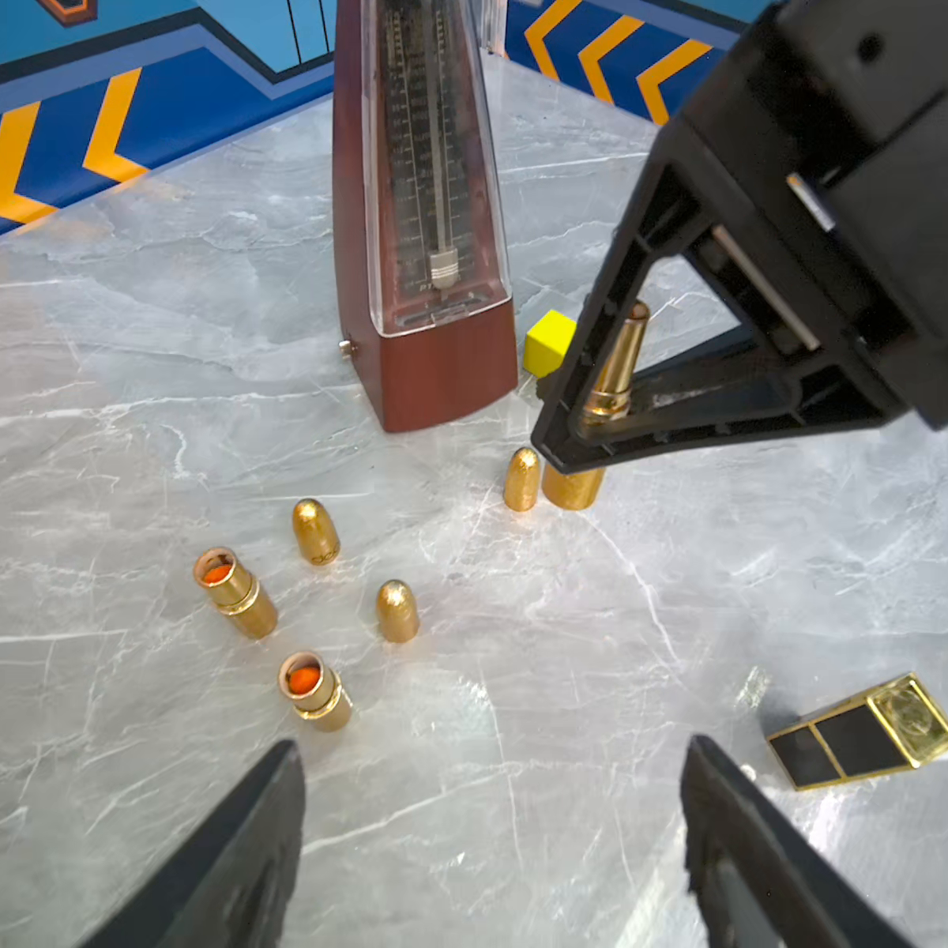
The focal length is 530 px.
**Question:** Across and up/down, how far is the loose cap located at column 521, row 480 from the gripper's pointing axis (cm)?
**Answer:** Aligning the claw with the loose cap located at column 521, row 480 in gripper coordinates takes 1.3 cm to the right and 4.7 cm down.

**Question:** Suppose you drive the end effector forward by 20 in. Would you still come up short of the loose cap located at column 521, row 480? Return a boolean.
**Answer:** False

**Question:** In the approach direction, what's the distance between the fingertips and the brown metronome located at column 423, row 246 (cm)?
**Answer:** 21.6 cm forward.

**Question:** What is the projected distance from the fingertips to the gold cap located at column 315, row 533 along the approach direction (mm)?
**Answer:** Roughly 153 mm.

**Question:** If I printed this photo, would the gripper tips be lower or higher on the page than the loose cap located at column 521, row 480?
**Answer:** In the photo, the gripper tips appear lower than the loose cap located at column 521, row 480.

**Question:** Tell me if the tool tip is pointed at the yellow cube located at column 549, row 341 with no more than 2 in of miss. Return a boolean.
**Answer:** True

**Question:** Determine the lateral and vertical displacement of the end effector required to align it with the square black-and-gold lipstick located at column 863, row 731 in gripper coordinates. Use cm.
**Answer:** Shift 13.1 cm to the right and 7.7 cm down.

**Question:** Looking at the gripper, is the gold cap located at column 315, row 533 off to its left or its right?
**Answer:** The gold cap located at column 315, row 533? left.

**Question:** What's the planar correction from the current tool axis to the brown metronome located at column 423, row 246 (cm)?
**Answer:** The alignment correction needed for the brown metronome located at column 423, row 246 in the gripper's frame is 3.6 cm to the left and 5.9 cm up.

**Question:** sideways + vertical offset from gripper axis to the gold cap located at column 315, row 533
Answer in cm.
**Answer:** To center the gold cap located at column 315, row 533 on the tool axis, the gripper moves 8.7 cm to the left and 5.6 cm down.

